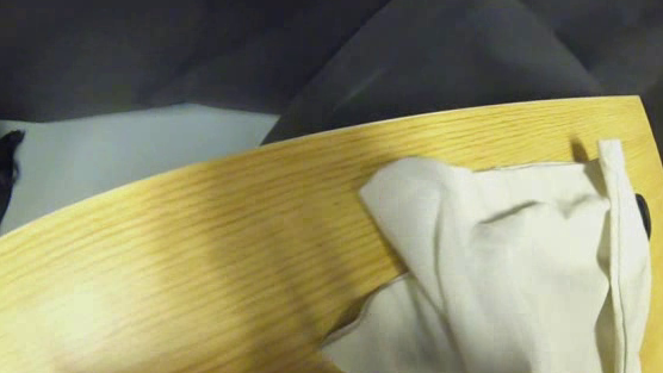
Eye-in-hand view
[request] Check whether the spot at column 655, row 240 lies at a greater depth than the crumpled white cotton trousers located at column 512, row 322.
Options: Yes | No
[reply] Yes
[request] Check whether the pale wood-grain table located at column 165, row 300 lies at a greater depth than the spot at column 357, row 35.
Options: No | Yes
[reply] No
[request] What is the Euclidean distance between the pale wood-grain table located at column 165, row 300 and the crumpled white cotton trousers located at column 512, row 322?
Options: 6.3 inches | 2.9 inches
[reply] 6.3 inches
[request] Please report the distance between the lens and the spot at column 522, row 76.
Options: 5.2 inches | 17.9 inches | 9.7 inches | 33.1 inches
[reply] 17.9 inches
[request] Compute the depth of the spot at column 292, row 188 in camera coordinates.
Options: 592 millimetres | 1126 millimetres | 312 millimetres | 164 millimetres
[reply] 164 millimetres
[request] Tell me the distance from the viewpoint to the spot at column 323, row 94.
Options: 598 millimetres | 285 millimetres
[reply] 598 millimetres
